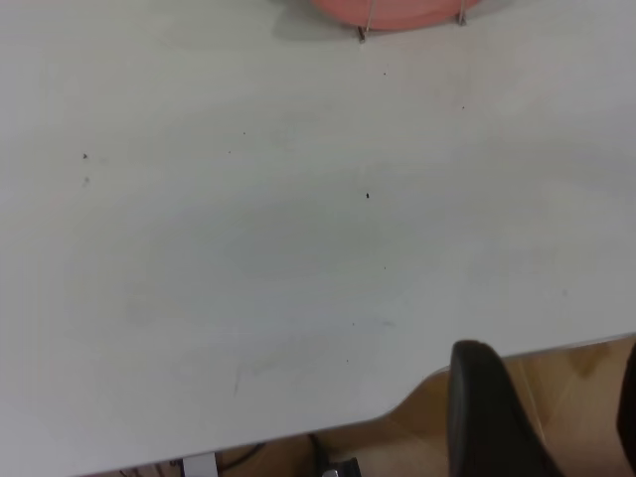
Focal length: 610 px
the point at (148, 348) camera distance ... 40.0 centimetres
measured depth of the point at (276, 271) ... 41.7 centimetres
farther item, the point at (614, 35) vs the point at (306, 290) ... The point at (614, 35)
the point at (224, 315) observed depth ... 40.6 centimetres
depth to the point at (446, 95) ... 46.5 centimetres
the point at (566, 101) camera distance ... 45.7 centimetres
